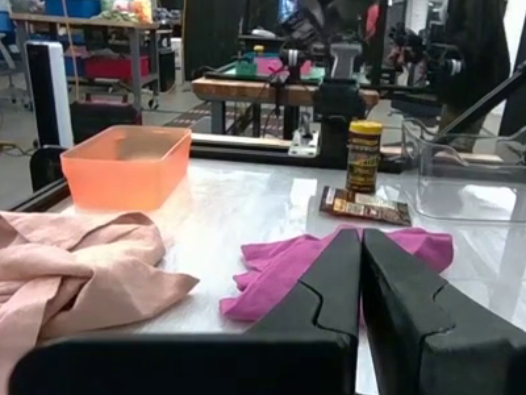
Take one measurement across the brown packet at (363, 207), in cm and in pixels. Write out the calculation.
Physical span ~ 12.3 cm
Endpoints: (322, 199), (410, 216)
Apparent span = sqrt((410 - 322)**2 + (216 - 199)**2) = 90 px
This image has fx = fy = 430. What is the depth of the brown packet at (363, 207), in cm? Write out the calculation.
Depth = focal length * physical span / apparent span = 430 * 12.3 / 90 = 58.8 cm
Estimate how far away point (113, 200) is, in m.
0.547
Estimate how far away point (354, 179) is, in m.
0.650
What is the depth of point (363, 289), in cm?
9.0
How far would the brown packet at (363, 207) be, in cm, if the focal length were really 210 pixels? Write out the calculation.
Depth = focal length * physical span / apparent span = 210 * 12.3 / 90 = 28.7 cm
